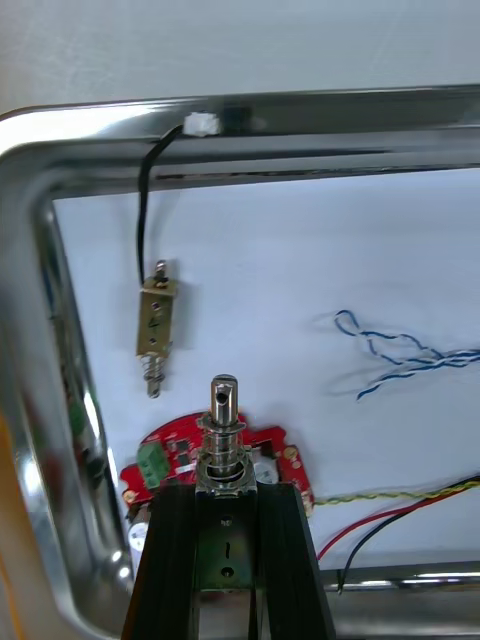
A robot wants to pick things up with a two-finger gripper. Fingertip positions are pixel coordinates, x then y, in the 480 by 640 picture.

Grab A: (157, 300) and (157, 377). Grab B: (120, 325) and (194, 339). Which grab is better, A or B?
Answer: B

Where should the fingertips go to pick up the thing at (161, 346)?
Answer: [[115, 335], [199, 345]]

